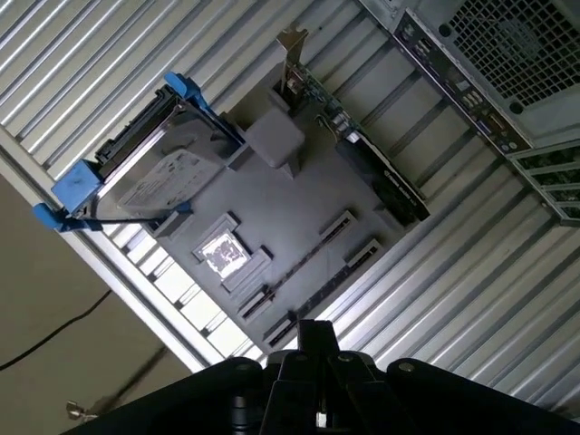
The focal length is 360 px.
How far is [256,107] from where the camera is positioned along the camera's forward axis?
1.140 ft

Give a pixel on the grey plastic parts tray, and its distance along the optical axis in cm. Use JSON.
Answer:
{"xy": [299, 194], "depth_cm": 34.8}

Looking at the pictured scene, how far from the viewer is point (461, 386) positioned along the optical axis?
94 mm

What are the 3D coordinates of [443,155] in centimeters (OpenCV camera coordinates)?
(15.0, -6.4, 34.8)

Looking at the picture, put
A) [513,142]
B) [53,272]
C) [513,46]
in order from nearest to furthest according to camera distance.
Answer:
[513,46] → [513,142] → [53,272]

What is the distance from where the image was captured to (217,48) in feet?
1.154

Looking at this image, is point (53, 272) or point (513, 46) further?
point (53, 272)

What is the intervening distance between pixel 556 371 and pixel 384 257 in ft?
0.685

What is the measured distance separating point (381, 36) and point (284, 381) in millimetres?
347

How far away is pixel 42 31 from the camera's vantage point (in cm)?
35.7

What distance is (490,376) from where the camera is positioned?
1.179ft

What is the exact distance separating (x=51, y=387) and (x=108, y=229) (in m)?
1.187

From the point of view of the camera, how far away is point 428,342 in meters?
0.360

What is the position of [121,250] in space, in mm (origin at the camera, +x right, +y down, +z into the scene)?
(-174, 30, 367)

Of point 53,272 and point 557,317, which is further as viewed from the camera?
point 53,272

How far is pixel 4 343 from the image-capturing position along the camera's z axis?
47.43 inches

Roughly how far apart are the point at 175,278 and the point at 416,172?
0.866 feet

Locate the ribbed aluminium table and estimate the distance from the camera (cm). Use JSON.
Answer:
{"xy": [471, 300], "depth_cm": 35.6}

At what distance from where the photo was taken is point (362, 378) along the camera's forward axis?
99 mm
